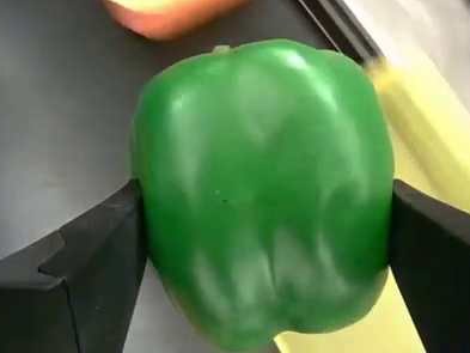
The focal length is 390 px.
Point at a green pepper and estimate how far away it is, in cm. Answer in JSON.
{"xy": [262, 180], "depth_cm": 8.4}
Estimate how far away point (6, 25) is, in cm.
29.3
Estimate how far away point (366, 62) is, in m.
0.313
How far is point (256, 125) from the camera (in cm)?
8.5
